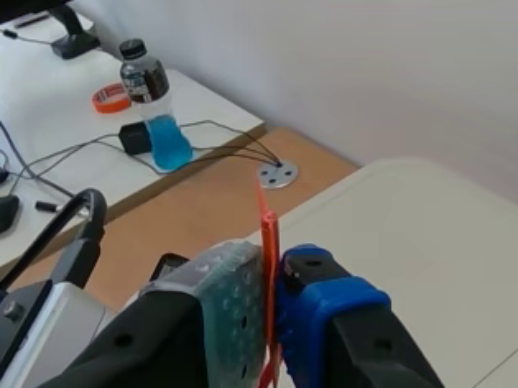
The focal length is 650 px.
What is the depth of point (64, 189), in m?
1.072
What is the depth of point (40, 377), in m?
0.180
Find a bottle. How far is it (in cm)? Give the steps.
Location: (145, 78)
Edges: (130, 41), (179, 167)
Size in pixels = √((179 − 130)² + (167 − 41)²) = 135 px
True size ≈ 22.3 cm
Depth = focal length × true size / size in pixels = 650 × 22.3 / 135 = 107.4 cm
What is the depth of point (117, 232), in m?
1.034
